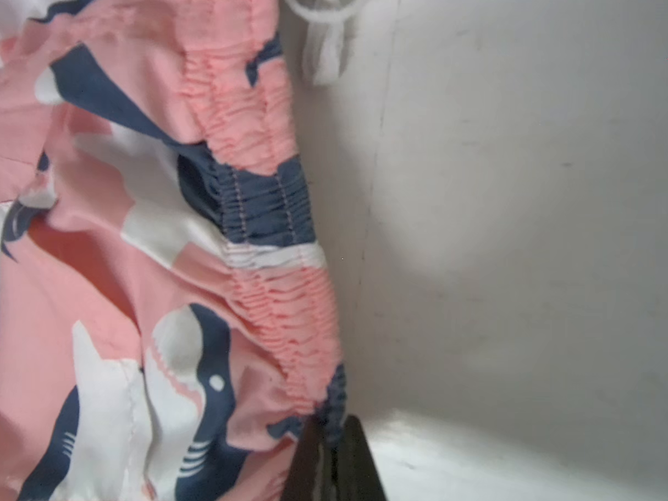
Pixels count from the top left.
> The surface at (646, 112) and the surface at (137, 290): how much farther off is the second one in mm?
26 mm
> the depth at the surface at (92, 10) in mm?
92 mm
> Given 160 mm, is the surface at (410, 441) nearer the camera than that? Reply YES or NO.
YES
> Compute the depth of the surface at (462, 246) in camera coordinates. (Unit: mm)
98 mm
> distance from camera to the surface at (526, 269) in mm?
94 mm
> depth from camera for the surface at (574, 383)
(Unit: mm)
97 mm
